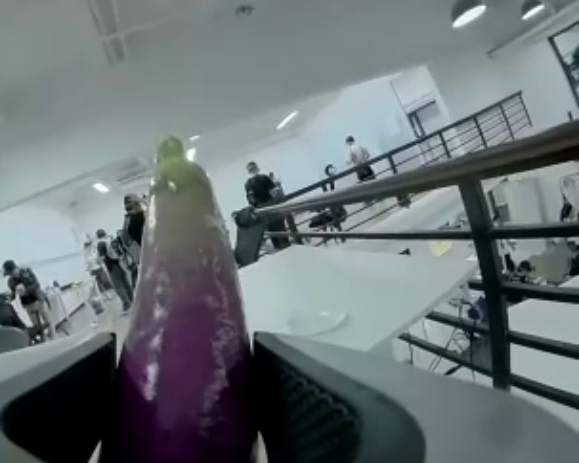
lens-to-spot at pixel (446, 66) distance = 5.93 m
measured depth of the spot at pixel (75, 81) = 2.73 m
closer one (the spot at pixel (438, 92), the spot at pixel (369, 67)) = The spot at pixel (369, 67)
